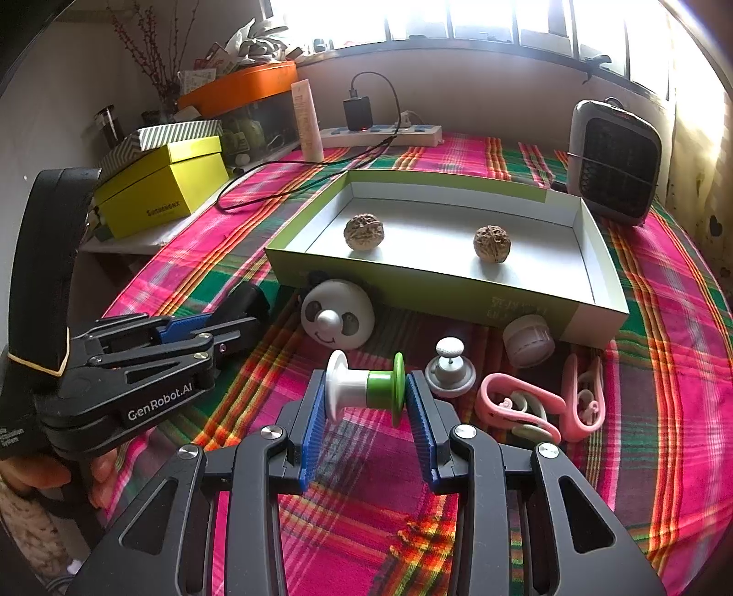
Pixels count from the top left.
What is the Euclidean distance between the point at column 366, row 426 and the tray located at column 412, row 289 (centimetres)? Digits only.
8.1
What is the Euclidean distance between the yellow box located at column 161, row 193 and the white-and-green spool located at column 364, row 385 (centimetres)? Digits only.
46.1
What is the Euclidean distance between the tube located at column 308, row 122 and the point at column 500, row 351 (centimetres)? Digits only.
41.5
